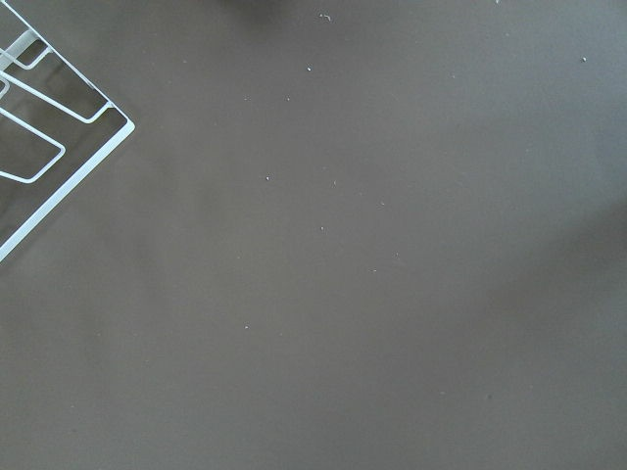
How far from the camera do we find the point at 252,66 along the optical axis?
0.422 metres

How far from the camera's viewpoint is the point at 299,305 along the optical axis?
15.58 inches

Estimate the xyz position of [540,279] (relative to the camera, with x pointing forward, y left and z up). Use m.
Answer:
(0.404, -0.201, -0.037)

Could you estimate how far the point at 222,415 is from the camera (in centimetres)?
38.3

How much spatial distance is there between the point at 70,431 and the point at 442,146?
405mm

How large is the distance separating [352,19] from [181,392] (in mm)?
371

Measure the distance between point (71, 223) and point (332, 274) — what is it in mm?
234

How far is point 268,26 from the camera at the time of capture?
0.427 meters

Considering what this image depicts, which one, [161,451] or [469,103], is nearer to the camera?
[161,451]

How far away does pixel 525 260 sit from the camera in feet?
1.331

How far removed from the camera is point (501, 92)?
42.5 centimetres

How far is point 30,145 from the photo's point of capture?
0.405 m

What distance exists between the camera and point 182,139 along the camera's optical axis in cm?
41.1

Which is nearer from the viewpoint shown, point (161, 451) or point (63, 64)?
point (161, 451)

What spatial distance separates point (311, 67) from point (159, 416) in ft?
1.103

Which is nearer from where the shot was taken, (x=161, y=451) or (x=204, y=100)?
(x=161, y=451)

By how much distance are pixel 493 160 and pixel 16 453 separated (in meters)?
0.483

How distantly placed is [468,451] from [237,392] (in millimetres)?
202

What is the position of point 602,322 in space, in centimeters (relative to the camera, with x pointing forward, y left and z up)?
(40.1, -25.5, -7.5)

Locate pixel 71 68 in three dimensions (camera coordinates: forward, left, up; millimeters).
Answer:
(411, 220, 154)

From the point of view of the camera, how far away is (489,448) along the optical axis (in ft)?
1.263
